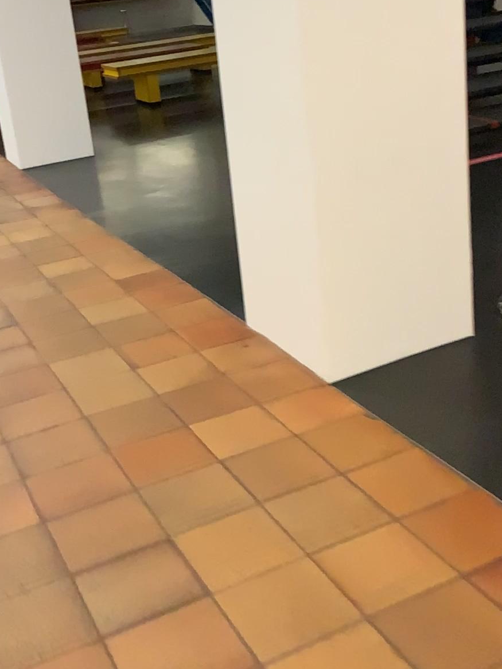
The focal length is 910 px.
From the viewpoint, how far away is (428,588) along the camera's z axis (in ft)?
6.69

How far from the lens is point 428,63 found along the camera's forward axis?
2.79 m

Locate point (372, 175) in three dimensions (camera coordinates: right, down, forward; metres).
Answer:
(0.38, -0.50, 2.84)

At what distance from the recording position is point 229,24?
9.48 ft

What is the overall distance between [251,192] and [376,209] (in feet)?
1.57

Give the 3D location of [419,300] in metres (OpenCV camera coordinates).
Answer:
(0.57, -0.12, 3.09)

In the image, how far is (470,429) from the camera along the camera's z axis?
2.63 m

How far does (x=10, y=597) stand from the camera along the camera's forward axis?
2.15 metres

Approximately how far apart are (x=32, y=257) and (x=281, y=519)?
2.64 meters

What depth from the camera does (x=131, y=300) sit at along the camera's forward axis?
388 cm

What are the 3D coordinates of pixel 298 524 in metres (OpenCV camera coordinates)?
(0.12, 0.46, 2.29)

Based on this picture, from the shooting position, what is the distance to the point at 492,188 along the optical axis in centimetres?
459

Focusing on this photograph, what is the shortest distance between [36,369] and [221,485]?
43.5 inches

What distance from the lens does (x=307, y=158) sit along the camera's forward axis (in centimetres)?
270

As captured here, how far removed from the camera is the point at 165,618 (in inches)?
79.8
